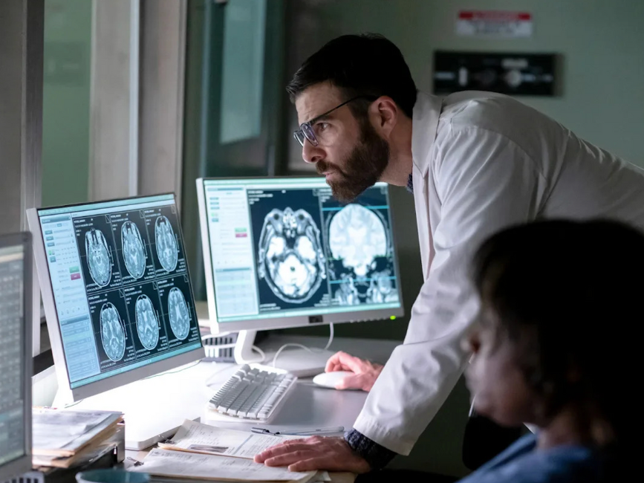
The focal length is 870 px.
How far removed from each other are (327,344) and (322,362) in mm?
255

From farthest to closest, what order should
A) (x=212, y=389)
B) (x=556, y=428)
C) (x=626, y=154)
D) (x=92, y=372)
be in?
(x=626, y=154) > (x=212, y=389) > (x=92, y=372) > (x=556, y=428)

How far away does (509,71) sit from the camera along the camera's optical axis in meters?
3.06

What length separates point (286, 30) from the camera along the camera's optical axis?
312 centimetres

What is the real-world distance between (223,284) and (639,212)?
1.06 meters

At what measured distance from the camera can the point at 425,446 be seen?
127 inches

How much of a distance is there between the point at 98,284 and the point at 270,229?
0.72 m

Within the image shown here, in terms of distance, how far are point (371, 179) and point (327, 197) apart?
1.57 feet

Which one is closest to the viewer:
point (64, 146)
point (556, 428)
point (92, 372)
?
point (556, 428)

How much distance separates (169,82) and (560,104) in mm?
1370

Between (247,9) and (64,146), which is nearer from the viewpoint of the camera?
(64,146)

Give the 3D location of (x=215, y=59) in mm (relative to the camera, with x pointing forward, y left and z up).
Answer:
(3010, 372, 631)

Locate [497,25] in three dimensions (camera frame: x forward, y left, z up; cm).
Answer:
(305, -62, 76)

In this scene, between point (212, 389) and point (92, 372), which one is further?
point (212, 389)

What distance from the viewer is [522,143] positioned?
5.65 ft

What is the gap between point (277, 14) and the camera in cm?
308

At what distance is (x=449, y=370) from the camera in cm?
162

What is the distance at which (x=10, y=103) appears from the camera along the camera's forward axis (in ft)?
6.18

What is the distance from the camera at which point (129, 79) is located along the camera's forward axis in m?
2.93

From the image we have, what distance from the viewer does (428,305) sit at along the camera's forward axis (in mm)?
1657

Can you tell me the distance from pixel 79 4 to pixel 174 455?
161cm

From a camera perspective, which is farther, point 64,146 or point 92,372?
point 64,146

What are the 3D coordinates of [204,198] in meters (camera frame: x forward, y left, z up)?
(2.27, 0.31, 0.11)
